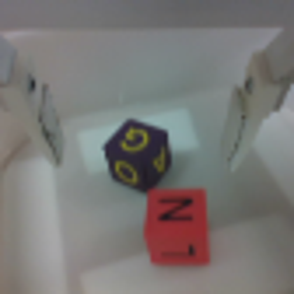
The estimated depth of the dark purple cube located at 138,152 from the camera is 23.2 cm.
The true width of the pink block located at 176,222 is 3.1 cm.
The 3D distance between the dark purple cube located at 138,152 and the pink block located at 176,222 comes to 5.7 cm.
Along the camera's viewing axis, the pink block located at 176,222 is 19.4 cm out.
